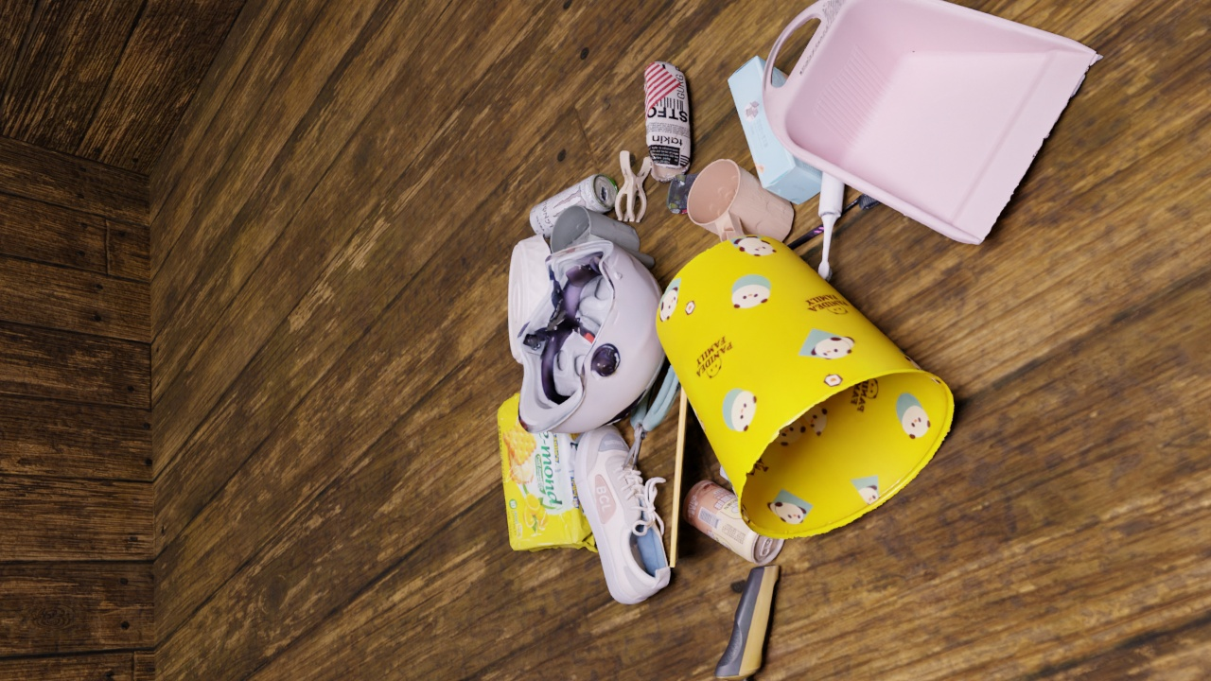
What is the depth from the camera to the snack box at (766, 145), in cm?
105.2
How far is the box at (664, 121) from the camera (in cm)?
121.4
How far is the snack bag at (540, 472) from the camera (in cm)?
124.1
